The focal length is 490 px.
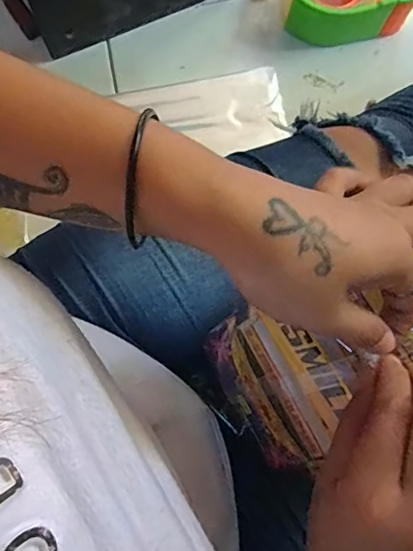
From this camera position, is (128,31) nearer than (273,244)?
No

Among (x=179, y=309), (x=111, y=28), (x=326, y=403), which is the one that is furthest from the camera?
(x=111, y=28)

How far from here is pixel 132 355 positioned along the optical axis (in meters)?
0.335

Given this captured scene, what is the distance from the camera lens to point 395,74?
608 mm

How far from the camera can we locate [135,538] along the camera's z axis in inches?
6.66

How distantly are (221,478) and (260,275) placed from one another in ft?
0.629

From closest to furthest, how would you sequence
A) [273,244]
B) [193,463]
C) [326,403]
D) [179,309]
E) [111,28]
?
[273,244]
[326,403]
[193,463]
[179,309]
[111,28]

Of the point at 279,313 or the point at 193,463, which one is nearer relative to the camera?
the point at 279,313

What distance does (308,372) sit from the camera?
268mm

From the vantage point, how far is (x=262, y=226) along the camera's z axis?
0.616ft

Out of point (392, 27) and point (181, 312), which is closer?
point (181, 312)

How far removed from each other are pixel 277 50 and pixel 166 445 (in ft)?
1.656

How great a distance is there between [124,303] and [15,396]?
199 mm

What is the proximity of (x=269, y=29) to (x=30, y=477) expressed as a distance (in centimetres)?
59.9

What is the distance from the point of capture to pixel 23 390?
0.173 metres

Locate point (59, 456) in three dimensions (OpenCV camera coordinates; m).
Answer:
(-0.050, 0.061, 0.168)

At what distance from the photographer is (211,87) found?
585 millimetres

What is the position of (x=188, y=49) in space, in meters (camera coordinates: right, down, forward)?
(-0.024, -0.281, 0.603)

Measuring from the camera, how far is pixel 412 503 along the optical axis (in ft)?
0.641

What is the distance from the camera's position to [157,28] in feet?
1.984

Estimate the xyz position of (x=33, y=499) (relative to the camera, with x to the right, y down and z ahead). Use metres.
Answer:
(-0.056, 0.071, 0.158)

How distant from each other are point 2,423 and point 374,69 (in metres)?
0.605

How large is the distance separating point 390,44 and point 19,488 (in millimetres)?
651
